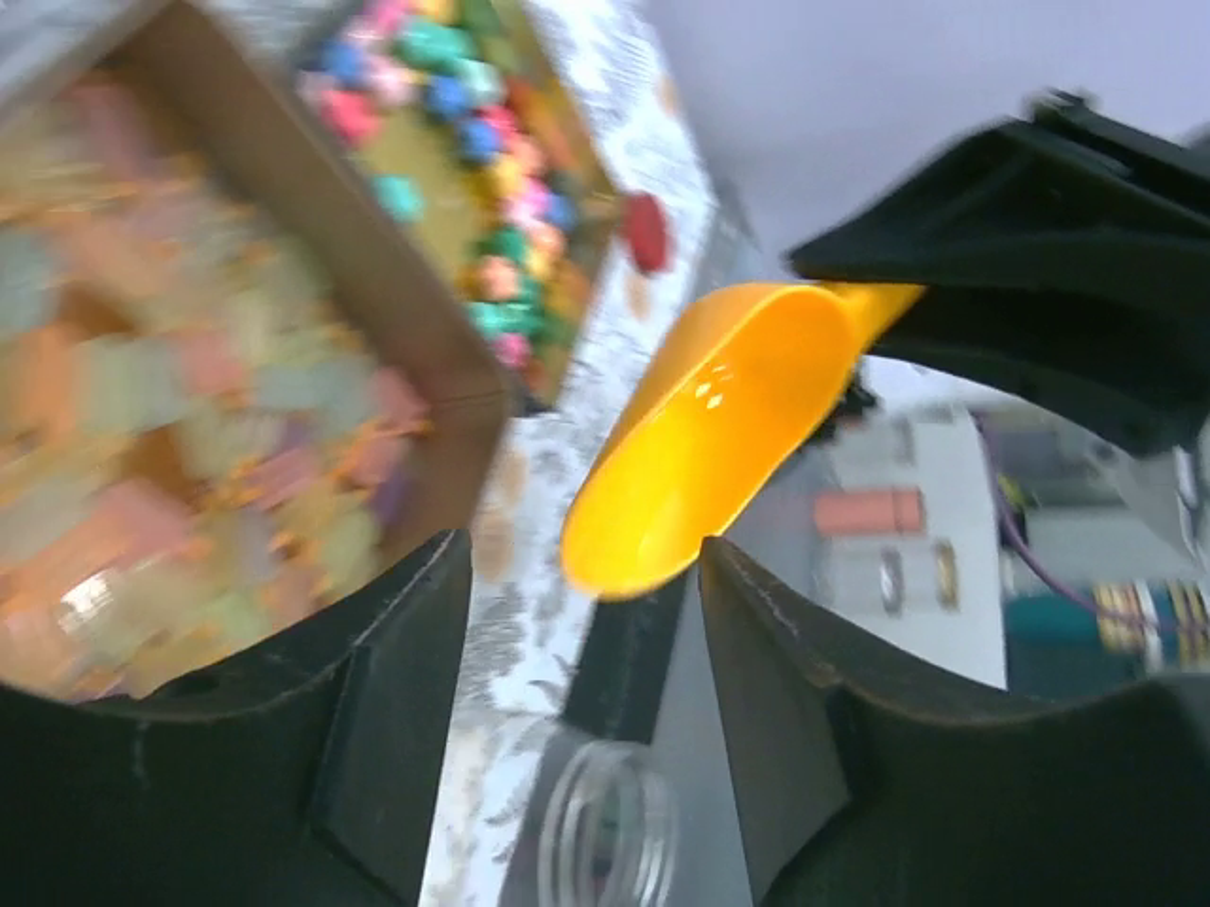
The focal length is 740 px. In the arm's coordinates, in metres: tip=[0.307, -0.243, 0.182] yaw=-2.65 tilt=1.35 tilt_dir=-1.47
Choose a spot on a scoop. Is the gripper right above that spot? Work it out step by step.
Scoop: at (745, 376)
Where the gripper would land: (156, 579)
Offset right in the picture: about 0.080 m
Offset up in the picture: about 0.061 m
Picture right, in the arm's axes = (cos(yaw), sin(yaw)) = (cos(-2.65), sin(-2.65)) = (-0.882, -0.472)
Picture up, in the arm's axes = (-sin(yaw), cos(yaw)) = (0.472, -0.882)
Move = offset right * picture right + offset up * picture up = 0.080 * (-0.882, -0.472) + 0.061 * (0.472, -0.882) = (-0.042, -0.092) m
New position = tip + move = (0.307, -0.243) + (-0.042, -0.092) = (0.265, -0.335) m
Distance to move = sqrt((-0.042)^2 + (-0.092)^2) = 0.101 m
Lined up (within 0.02 m)? 0.101 >= 0.02, so no
